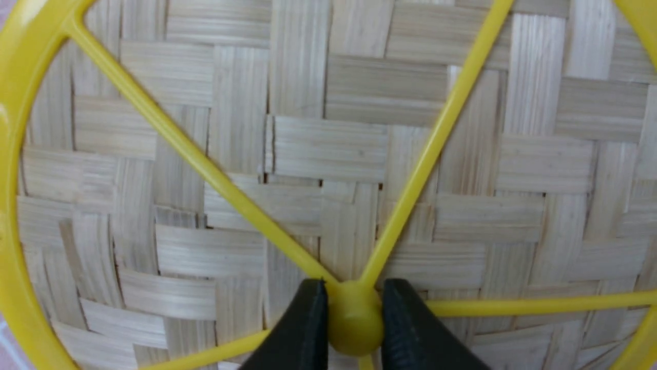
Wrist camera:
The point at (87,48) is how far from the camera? 103 mm.
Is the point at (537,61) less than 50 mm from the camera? Nope.
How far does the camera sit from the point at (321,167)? 109 mm.
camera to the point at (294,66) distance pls 103 mm.
